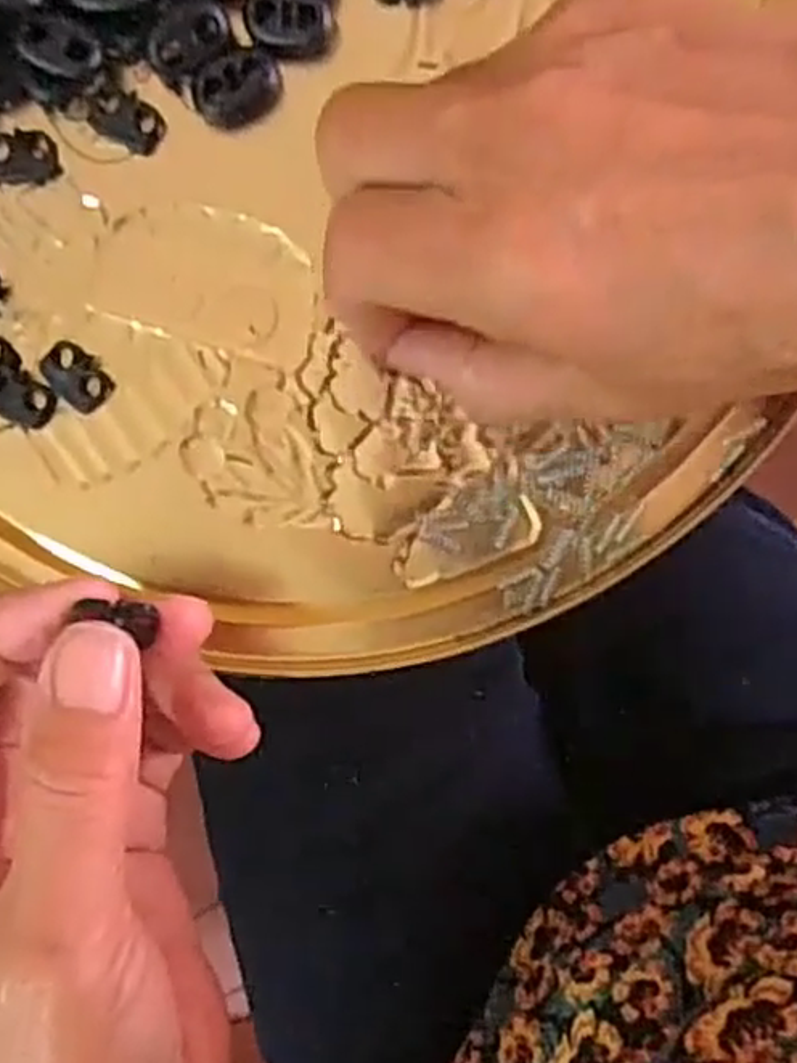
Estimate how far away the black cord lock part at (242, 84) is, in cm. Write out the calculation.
Endpoints: (191, 89), (282, 89)
True size ~ 2.3 cm
Apparent size = 282 - 191 = 91 px
Focal length ~ 1050 px
Depth = focal length * true size / apparent size = 1050 * 2.3 / 91 = 26.5 cm
